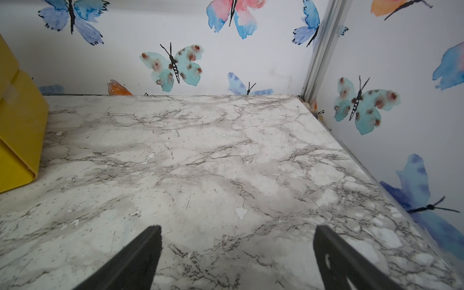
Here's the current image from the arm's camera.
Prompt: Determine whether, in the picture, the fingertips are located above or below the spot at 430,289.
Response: Above.

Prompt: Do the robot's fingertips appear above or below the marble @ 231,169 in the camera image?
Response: Below.

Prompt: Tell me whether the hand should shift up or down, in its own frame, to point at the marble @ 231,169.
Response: Down.

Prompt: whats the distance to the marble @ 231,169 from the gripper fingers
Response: 155 mm.

